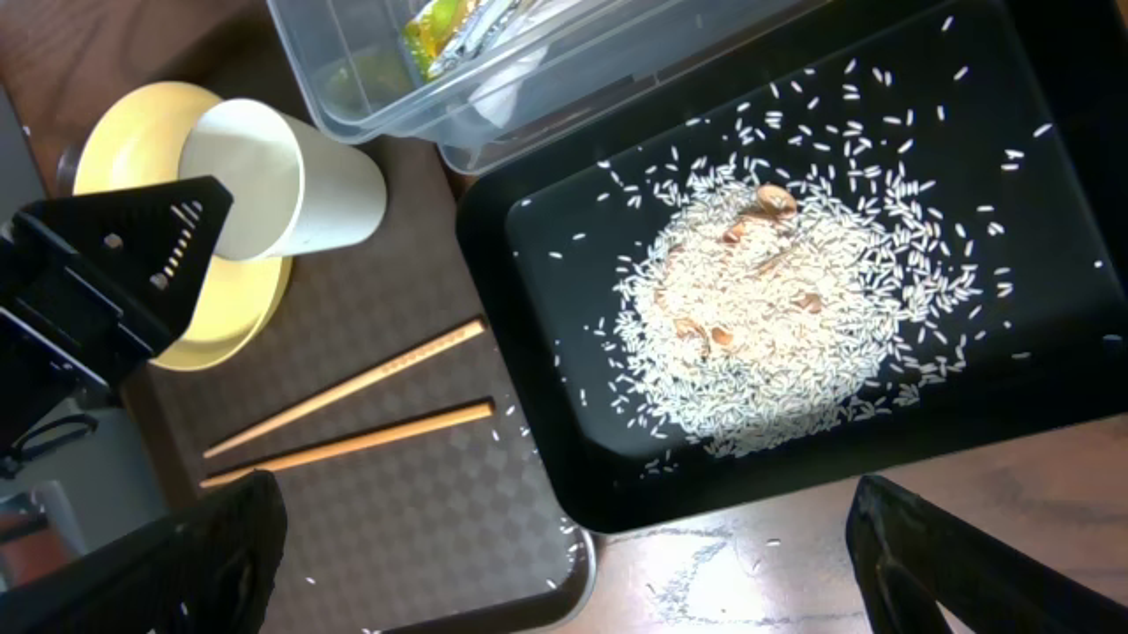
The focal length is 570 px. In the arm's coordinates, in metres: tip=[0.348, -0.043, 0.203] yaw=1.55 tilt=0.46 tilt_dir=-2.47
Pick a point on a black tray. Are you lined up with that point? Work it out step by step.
Black tray: pixel (1047, 80)
Going straight down, the gripper lands at: (683, 350)
Gap right in the image: about 0.148 m
Gap up in the image: about 0.120 m
Image right, in the arm's axes = (cos(yaw), sin(yaw)) = (cos(1.55), sin(1.55)) = (0.021, 1.000)
Image up, in the arm's axes = (-sin(yaw), cos(yaw)) = (-1.000, 0.021)
Move = gap right * image right + gap up * image up = 0.148 * (0.021, 1.000) + 0.120 * (-1.000, 0.021) = (-0.117, 0.151) m
Goal = tip + move = (0.348, -0.043) + (-0.117, 0.151) = (0.231, 0.108) m
Distance to move = sqrt((-0.117)^2 + 0.151^2) = 0.191 m
Lined up (within 0.02 m)? 0.191 >= 0.02, so no
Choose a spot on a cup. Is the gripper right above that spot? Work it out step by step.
Cup: pixel (307, 187)
Going straight down, the gripper lands at: (683, 350)
Gap right in the image: about -0.161 m
Gap up in the image: about 0.079 m
Image right, in the arm's axes = (cos(yaw), sin(yaw)) = (cos(1.55), sin(1.55)) = (0.021, 1.000)
Image up, in the arm's axes = (-sin(yaw), cos(yaw)) = (-1.000, 0.021)
Move = gap right * image right + gap up * image up = -0.161 * (0.021, 1.000) + 0.079 * (-1.000, 0.021) = (-0.082, -0.159) m
Goal = tip + move = (0.348, -0.043) + (-0.082, -0.159) = (0.266, -0.202) m
Distance to move = sqrt((-0.082)^2 + (-0.159)^2) = 0.179 m
Lined up (within 0.02 m)? 0.179 >= 0.02, so no
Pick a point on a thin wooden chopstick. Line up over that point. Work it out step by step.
Thin wooden chopstick: pixel (471, 328)
Going straight down, the gripper lands at: (683, 350)
Gap right in the image: about -0.119 m
Gap up in the image: about 0.008 m
Image right, in the arm's axes = (cos(yaw), sin(yaw)) = (cos(1.55), sin(1.55)) = (0.021, 1.000)
Image up, in the arm's axes = (-sin(yaw), cos(yaw)) = (-1.000, 0.021)
Move = gap right * image right + gap up * image up = -0.119 * (0.021, 1.000) + 0.008 * (-1.000, 0.021) = (-0.010, -0.119) m
Goal = tip + move = (0.348, -0.043) + (-0.010, -0.119) = (0.338, -0.162) m
Distance to move = sqrt((-0.010)^2 + (-0.119)^2) = 0.119 m
Lined up before the move (within 0.02 m)? 0.119 >= 0.02, so no
